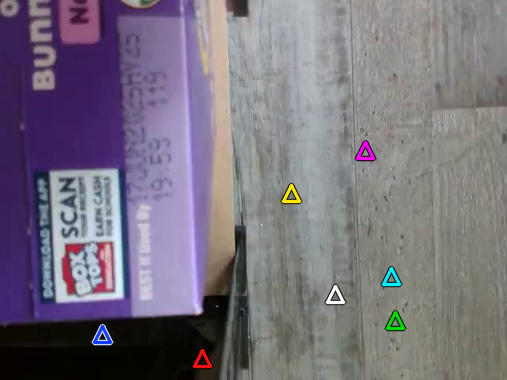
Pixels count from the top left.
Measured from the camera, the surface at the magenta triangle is 35.7 centimetres away.
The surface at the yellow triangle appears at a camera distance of 36.1 centimetres.
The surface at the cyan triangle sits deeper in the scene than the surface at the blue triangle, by 12.6 centimetres.
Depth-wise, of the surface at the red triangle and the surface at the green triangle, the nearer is the surface at the red triangle.
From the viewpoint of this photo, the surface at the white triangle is 36.5 centimetres away.
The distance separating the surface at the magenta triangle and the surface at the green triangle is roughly 13.2 centimetres.
